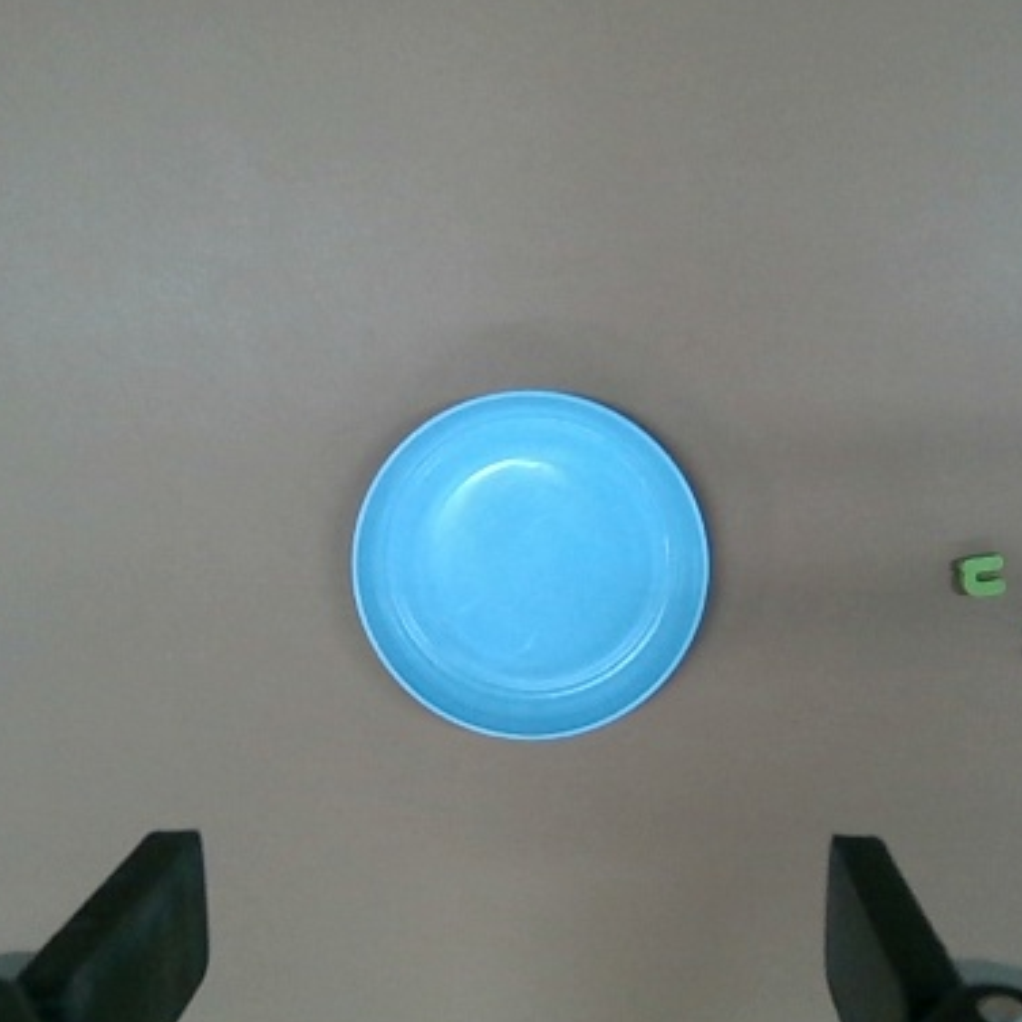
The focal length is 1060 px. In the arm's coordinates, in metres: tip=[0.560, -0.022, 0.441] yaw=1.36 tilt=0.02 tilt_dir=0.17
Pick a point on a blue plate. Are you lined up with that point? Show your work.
Blue plate: at (528, 561)
Spot straight below the gripper: (560, 525)
Error right in the picture ≈ -0.019 m
Error up in the picture ≈ -0.020 m
Picture right, in the arm's axes = (cos(yaw), sin(yaw)) = (cos(1.36), sin(1.36)) = (0.209, 0.978)
Picture up, in the arm's axes = (-sin(yaw), cos(yaw)) = (-0.978, 0.209)
Move = error right × picture right + error up × picture up = -0.019 × (0.209, 0.978) + (-0.020) × (-0.978, 0.209) = (0.016, -0.023) m
Goal = tip + move = (0.560, -0.022) + (0.016, -0.023) = (0.576, -0.045) m
Length of the move = √(0.016² + (-0.023)²) = 0.028 m
Lined up (within 0.02 m)? 0.028 ≥ 0.02, so no
